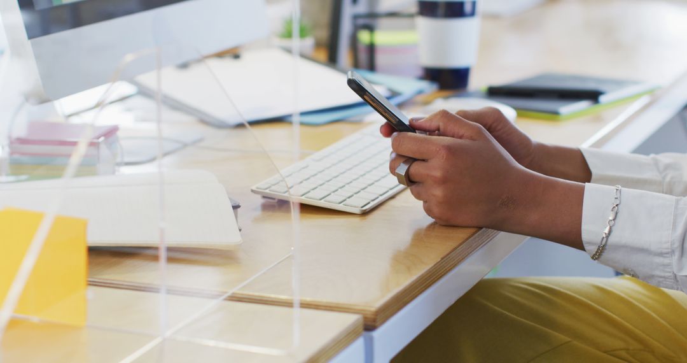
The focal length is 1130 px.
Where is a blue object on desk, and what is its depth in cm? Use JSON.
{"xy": [359, 109], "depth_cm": 137.2}
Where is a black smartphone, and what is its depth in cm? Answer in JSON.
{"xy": [378, 102], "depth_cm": 100.3}
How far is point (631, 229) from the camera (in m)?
1.020
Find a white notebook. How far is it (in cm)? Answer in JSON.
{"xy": [252, 87], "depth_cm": 142.7}
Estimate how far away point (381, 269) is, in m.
0.898
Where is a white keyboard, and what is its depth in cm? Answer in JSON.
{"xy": [340, 176], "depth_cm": 108.3}
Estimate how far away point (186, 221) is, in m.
0.896
